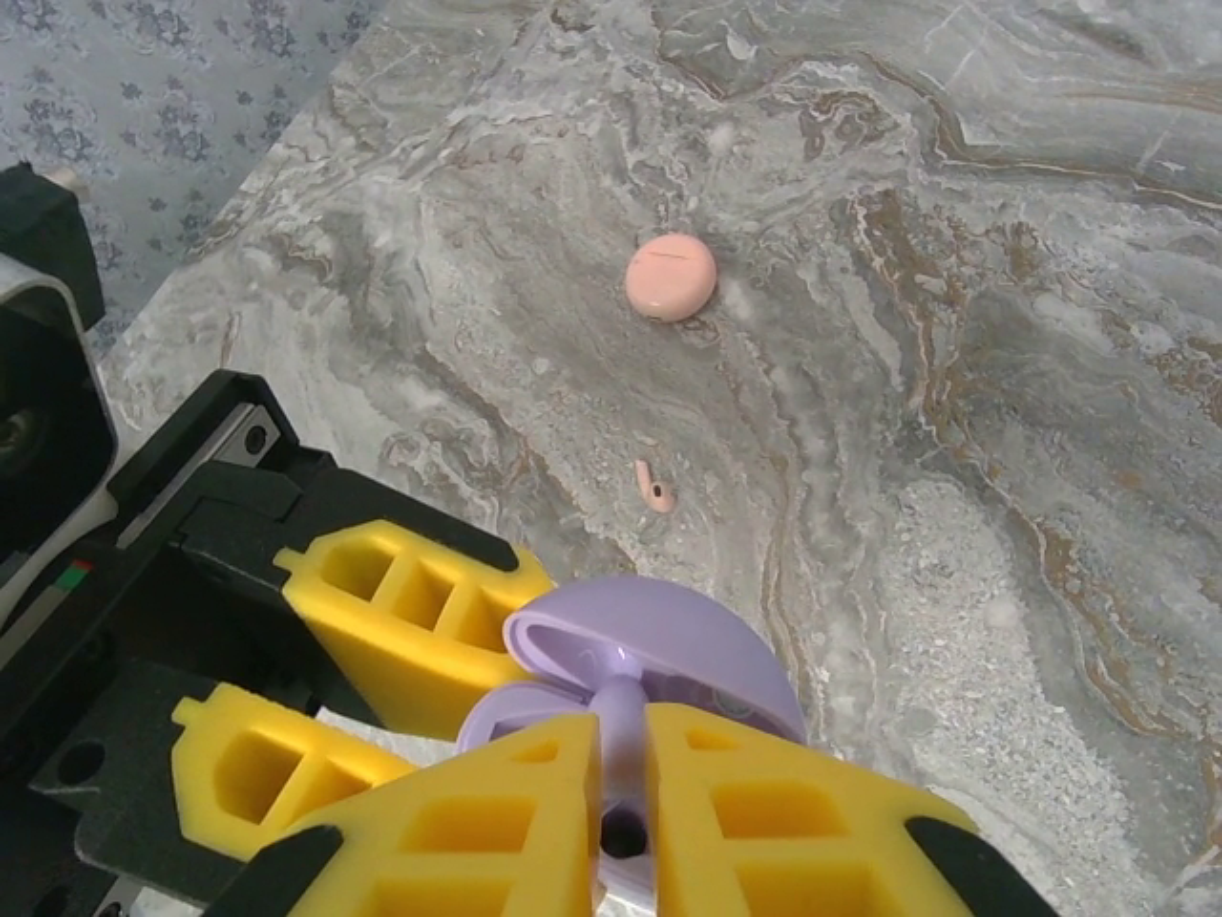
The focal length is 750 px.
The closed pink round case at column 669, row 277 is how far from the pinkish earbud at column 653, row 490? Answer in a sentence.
It's about 4.5 inches.
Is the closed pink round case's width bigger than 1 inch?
yes
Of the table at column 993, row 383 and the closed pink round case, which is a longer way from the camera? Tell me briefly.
Probably the closed pink round case.
